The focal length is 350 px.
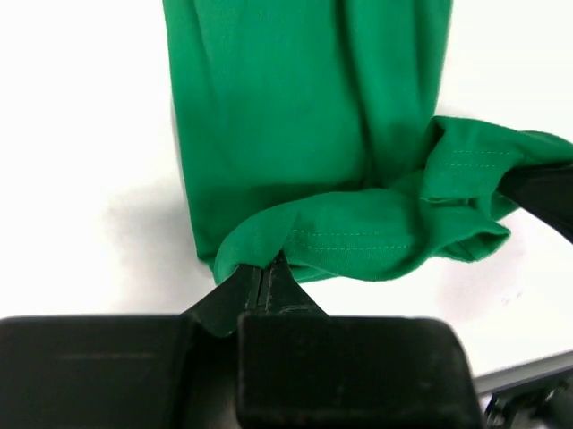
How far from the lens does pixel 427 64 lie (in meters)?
0.211

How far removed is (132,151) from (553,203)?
0.204 metres

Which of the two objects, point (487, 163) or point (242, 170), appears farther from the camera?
point (242, 170)

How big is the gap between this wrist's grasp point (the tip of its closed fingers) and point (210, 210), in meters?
0.075

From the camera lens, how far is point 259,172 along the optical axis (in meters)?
0.211

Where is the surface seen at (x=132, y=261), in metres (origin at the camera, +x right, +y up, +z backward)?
(-0.090, -0.027, -0.214)

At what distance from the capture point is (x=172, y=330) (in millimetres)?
36

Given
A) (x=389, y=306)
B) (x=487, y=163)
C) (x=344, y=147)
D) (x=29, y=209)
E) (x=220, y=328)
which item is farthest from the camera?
(x=389, y=306)

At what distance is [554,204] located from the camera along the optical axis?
0.150 metres

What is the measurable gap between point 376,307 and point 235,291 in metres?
0.226

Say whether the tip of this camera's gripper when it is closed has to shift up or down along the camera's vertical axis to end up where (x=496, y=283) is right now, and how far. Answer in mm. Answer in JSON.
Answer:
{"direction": "down", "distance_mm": 46}

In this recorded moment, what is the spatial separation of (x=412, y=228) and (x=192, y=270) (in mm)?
142

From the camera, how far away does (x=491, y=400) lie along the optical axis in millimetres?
412

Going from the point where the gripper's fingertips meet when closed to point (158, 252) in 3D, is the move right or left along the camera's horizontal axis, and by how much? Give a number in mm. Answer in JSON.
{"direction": "left", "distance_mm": 70}

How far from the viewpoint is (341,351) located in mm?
32

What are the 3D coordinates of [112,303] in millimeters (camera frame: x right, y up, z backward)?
(-106, -54, -220)

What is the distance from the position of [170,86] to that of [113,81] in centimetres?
2.8

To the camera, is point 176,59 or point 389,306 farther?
point 389,306

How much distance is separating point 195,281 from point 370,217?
13.2 centimetres

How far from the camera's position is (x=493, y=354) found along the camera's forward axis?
0.380 metres

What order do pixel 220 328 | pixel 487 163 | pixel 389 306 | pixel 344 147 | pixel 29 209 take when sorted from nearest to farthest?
pixel 220 328
pixel 487 163
pixel 29 209
pixel 344 147
pixel 389 306

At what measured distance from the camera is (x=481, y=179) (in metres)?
0.158

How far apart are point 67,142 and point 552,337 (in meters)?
0.516

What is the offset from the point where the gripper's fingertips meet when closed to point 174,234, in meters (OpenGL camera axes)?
(-0.059, 0.007, -0.066)

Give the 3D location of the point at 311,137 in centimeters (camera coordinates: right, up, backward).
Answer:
(1.9, 4.9, -21.3)

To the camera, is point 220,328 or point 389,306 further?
point 389,306

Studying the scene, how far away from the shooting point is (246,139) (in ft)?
0.663
